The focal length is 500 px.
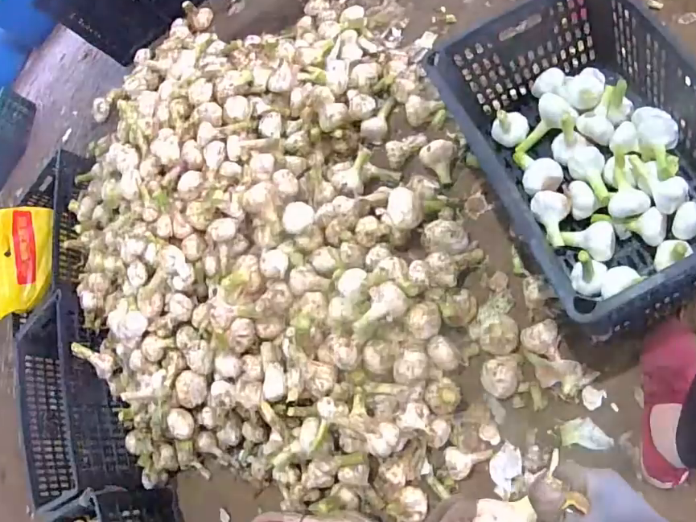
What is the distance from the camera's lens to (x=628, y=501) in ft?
0.934

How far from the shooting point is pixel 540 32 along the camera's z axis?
653 millimetres

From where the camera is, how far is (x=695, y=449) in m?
0.414

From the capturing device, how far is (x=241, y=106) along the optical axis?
887mm

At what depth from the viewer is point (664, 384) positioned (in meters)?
0.523

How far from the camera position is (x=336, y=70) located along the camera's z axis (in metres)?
0.970

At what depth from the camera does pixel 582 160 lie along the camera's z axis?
0.651 metres

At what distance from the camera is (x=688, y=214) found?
54.5 cm

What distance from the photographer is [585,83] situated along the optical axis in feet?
2.188

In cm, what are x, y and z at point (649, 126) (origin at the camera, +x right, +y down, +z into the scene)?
(39.6, -20.6, 58.0)
